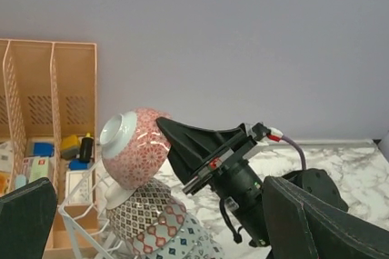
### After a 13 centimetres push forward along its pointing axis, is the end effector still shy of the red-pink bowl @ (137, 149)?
Yes

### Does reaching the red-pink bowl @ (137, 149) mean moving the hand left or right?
Left

